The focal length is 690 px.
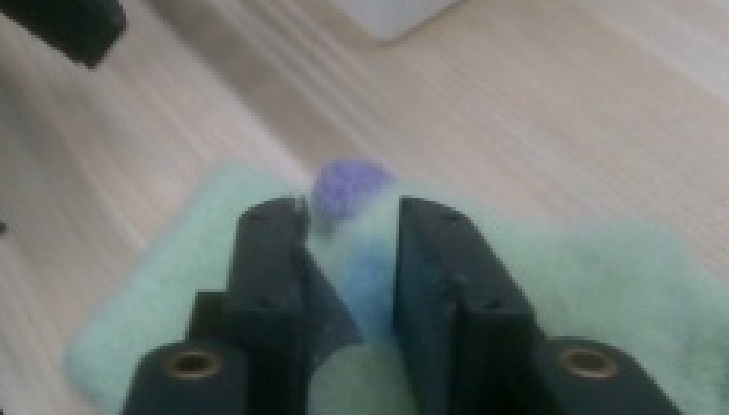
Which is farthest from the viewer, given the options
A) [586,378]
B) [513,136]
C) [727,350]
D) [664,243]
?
[513,136]

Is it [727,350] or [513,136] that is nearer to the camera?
[727,350]

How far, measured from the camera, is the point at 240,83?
0.199 metres

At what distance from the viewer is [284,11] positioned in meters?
0.214

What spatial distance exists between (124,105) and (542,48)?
122 mm

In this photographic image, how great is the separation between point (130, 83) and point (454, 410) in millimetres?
158

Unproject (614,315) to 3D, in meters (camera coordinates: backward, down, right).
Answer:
(-0.147, 0.022, 0.051)

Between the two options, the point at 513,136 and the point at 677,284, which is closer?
the point at 677,284

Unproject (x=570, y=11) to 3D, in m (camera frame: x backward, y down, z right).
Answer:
(-0.209, -0.058, 0.060)

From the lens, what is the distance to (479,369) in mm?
77

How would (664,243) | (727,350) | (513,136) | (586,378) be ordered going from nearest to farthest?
(586,378) → (727,350) → (664,243) → (513,136)

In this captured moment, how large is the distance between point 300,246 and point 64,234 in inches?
4.15

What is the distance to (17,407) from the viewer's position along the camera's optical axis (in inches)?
5.95

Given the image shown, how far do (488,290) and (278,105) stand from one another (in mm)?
126

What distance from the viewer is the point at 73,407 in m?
0.151

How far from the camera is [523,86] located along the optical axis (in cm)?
19.5

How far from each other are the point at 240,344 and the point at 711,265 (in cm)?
13.0

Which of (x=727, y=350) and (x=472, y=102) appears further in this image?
(x=472, y=102)

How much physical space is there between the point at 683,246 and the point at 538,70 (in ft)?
0.201

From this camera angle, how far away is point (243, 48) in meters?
0.206

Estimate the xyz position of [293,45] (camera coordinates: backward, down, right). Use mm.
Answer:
(-206, -49, -22)

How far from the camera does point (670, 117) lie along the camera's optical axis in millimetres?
188

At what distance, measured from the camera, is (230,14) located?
214mm
